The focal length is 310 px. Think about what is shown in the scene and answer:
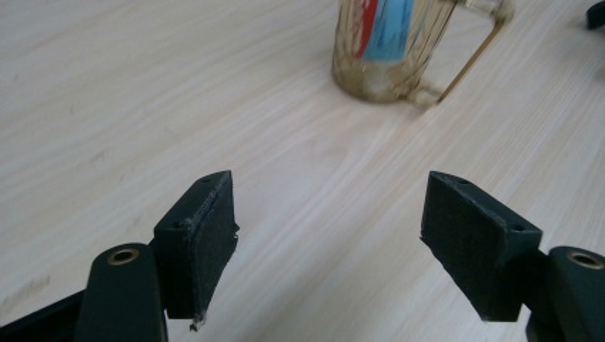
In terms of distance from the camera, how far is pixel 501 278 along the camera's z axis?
7.0 centimetres

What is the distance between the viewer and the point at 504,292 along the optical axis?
0.071 m

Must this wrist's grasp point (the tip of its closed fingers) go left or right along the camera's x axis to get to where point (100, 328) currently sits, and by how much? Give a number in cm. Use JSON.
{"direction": "left", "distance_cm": 4.1}

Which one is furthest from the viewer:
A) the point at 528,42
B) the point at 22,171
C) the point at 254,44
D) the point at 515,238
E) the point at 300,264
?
the point at 528,42

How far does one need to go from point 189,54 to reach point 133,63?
4.5cm

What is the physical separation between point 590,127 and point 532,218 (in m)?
0.116

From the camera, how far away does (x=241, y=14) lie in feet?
0.990

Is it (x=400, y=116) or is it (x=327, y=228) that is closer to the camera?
(x=327, y=228)

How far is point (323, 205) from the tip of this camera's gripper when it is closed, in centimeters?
7.8

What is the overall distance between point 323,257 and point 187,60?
0.197 metres

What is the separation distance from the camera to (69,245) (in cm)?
16.7

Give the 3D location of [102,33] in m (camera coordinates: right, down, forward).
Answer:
(-0.178, -0.123, 0.273)

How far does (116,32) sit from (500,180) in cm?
33.6

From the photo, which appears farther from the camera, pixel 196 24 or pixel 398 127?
pixel 196 24

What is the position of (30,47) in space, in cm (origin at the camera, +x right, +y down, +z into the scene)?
(-22.5, -10.2, 25.5)

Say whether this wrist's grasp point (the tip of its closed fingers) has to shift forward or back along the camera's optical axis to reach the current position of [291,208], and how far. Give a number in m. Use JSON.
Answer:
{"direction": "forward", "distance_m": 0.075}

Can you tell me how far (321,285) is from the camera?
0.539 feet

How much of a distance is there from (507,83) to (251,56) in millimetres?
224

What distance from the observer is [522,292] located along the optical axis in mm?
70

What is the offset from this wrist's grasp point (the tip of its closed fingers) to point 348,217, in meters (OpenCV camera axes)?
(0.018, 0.020, 0.074)

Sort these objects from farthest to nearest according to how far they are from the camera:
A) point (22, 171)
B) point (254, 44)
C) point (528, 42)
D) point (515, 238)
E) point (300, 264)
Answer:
point (528, 42), point (254, 44), point (22, 171), point (300, 264), point (515, 238)

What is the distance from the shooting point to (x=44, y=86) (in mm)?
232

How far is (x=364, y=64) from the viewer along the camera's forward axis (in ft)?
0.721

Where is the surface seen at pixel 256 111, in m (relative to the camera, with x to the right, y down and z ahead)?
(-0.035, -0.044, 0.230)

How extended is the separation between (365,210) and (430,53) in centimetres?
12.6

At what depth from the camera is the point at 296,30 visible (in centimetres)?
29.3

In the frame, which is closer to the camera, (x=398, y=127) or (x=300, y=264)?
(x=300, y=264)
